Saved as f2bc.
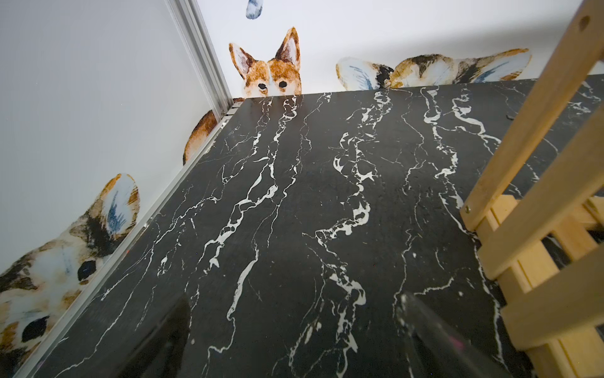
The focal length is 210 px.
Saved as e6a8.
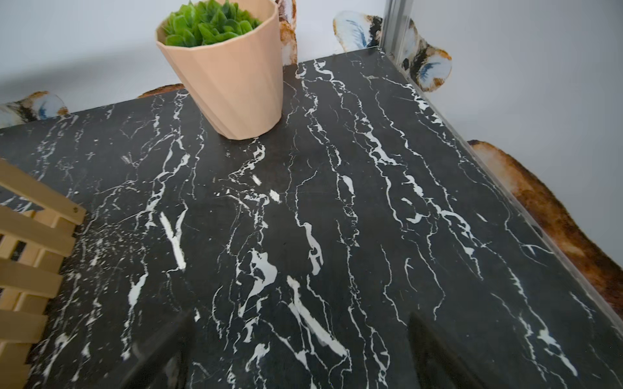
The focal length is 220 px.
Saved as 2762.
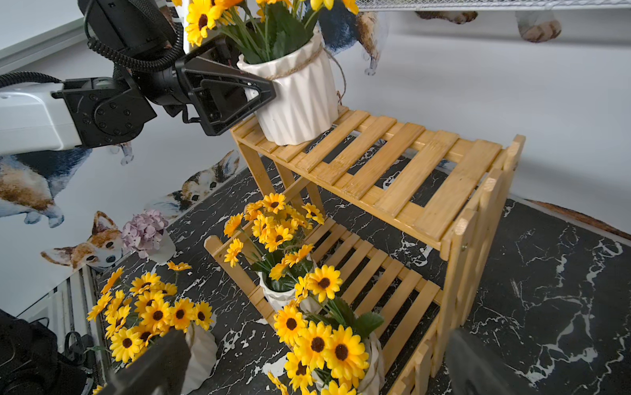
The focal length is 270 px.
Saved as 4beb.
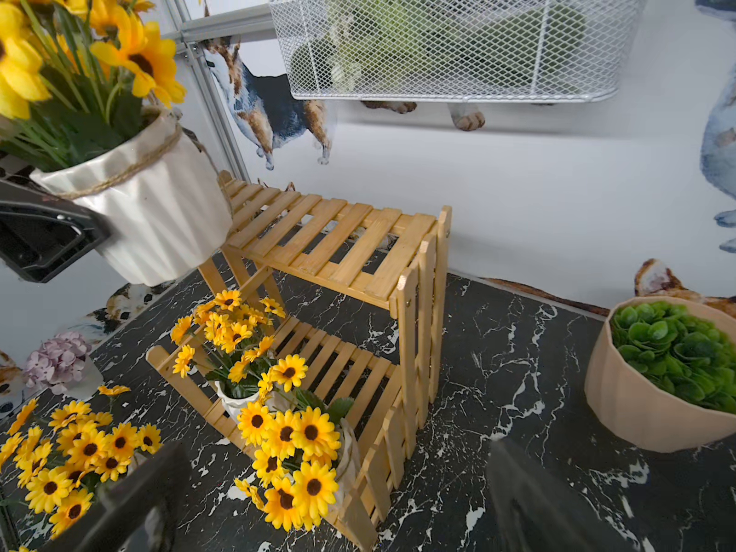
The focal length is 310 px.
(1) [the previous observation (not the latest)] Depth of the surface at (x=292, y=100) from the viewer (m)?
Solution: I'd say 0.250m.
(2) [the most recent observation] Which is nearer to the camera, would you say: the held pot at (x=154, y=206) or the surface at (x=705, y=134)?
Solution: It looks like the held pot at (x=154, y=206) is nearer.
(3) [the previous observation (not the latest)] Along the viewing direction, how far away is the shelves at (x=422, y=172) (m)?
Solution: Roughly 0.204m.
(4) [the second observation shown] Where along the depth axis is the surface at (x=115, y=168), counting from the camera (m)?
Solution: Looks like 0.310m.
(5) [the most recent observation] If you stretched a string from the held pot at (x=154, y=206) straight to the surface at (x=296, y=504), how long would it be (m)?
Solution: 0.224m or so.
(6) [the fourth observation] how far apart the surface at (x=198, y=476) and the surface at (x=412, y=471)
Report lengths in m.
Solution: About 0.295m.
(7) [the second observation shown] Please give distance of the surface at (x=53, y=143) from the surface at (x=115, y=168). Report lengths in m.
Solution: Best guess: 0.161m.
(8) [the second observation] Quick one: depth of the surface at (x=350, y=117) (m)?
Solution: Its depth is about 0.317m.
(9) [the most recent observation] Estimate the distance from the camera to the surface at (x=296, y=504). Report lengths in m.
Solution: I'd say 0.232m.
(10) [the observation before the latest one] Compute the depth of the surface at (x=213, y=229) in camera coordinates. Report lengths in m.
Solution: I'd estimate 0.646m.
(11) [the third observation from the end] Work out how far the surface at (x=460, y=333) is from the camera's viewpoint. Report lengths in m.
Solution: 0.170m.
